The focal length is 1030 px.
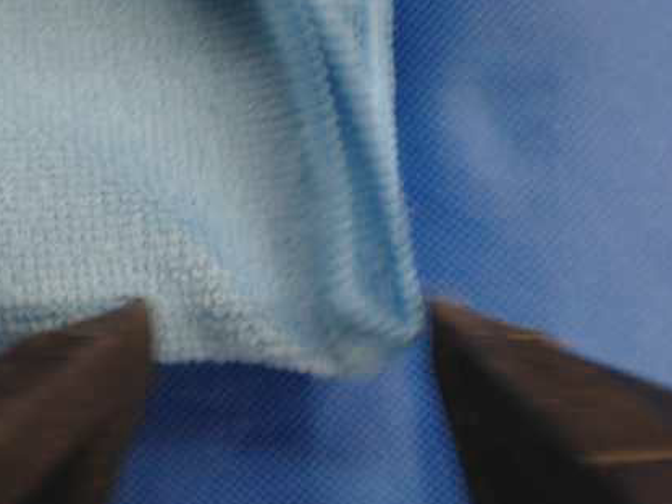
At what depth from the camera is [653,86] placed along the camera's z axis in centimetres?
18.5

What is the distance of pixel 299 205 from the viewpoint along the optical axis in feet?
0.554

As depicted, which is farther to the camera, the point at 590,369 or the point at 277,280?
the point at 277,280

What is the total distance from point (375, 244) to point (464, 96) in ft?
0.114

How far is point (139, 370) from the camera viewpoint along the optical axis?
15.6 centimetres

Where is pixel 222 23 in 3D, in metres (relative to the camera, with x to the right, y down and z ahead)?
(-0.019, -0.038, 0.170)

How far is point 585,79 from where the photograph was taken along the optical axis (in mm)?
185

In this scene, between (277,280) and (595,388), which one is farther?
(277,280)

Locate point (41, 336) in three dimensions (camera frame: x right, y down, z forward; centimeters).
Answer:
(-3.9, 1.1, 13.4)

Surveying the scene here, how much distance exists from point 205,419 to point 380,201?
0.049m

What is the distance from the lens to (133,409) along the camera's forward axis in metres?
0.155

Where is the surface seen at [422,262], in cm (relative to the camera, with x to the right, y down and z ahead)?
(1.5, 0.2, 18.1)

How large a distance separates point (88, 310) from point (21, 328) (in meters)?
0.011

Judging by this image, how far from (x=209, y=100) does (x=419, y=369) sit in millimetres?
59

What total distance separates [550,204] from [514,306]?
0.019 m

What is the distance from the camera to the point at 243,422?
0.179 m

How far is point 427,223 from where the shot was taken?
18.2 cm

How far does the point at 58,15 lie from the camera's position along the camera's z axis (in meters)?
0.170

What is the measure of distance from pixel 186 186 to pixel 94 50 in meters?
0.028

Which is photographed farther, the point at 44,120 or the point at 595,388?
the point at 44,120

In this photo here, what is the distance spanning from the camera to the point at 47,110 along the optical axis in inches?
6.47
